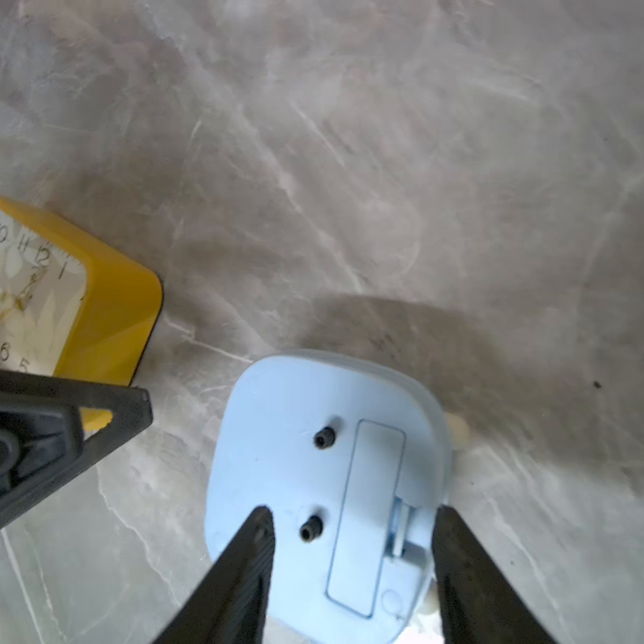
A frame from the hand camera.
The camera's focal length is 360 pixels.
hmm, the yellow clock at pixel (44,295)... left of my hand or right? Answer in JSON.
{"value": "left"}
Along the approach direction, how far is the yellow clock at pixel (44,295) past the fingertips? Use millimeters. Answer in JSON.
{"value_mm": 133}
